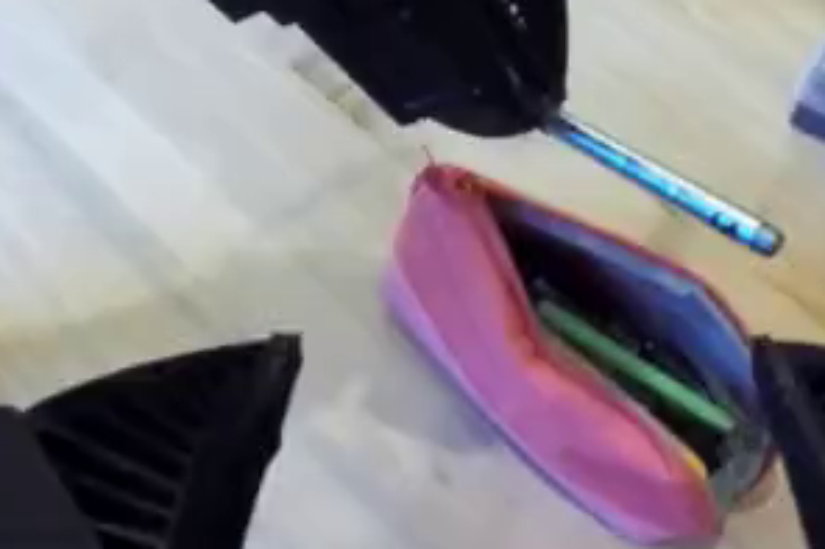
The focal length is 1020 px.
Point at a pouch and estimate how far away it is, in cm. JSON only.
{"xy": [656, 472], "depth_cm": 44.6}
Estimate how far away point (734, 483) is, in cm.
48.8
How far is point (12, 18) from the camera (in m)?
0.67
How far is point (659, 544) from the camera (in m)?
0.51
